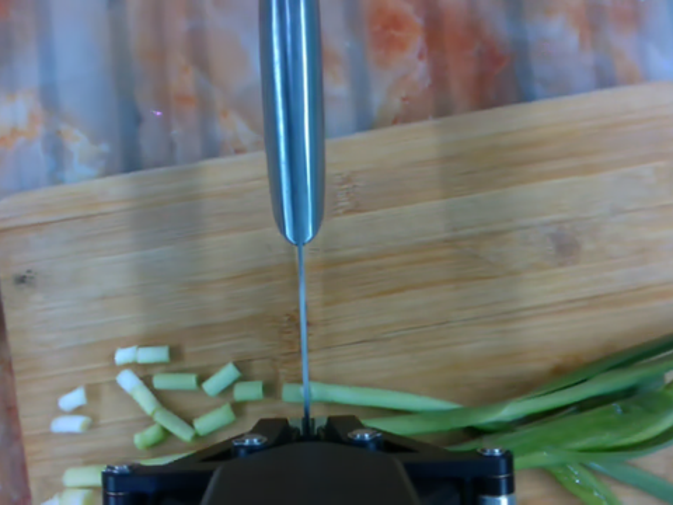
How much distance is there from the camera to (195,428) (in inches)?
11.52

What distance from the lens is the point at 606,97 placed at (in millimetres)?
303

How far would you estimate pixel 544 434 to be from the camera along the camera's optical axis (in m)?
0.282

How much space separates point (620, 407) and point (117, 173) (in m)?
0.264

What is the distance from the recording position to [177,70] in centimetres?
32.6

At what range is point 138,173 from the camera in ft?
1.007

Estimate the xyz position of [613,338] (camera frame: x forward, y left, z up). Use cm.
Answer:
(29.5, -12.7, -4.0)

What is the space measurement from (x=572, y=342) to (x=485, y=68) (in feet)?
0.461

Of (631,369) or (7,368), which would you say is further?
(7,368)

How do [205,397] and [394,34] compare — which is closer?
[205,397]

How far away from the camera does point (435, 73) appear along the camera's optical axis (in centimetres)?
32.3

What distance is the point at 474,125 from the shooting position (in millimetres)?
304

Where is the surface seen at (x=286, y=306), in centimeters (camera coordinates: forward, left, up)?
(30.0, 2.4, -2.6)

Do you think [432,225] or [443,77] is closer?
[432,225]

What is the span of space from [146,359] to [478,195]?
0.175 metres

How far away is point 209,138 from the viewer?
1.061 ft

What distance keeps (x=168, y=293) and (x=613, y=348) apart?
209 mm

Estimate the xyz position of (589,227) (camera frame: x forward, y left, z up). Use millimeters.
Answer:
(299, -117, 11)

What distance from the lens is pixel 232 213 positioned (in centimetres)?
30.4

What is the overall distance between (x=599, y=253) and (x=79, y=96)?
269 mm

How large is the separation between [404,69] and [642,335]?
170 millimetres
